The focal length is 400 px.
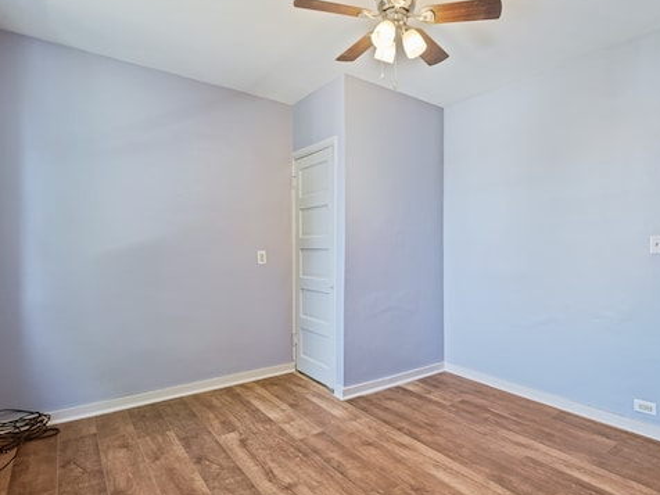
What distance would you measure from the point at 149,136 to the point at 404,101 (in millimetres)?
2158

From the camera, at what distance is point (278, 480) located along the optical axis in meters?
2.12

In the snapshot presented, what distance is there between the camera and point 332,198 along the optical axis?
11.0 ft

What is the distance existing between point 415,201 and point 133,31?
8.11ft

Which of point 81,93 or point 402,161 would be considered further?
point 402,161

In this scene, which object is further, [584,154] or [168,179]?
[168,179]

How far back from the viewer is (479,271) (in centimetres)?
352

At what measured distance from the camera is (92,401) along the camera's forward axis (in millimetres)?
3024

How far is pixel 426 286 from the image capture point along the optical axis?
3.74 meters

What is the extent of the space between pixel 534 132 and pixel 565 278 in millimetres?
1181

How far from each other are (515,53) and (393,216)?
155 centimetres

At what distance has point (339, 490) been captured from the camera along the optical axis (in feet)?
6.56

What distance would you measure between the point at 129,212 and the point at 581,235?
3.39 meters

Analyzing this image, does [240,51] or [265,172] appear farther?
[265,172]

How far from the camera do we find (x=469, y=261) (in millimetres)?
3616

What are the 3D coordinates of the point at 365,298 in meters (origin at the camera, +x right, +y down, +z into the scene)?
(0.31, 0.44, 3.33)

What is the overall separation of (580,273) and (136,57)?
12.0ft

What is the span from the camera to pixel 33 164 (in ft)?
9.44

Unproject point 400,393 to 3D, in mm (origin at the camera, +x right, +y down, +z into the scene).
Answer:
(604, 1236, 3297)

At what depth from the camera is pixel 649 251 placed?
2.38m

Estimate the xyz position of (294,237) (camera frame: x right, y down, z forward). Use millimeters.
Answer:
(-329, -93, 3931)
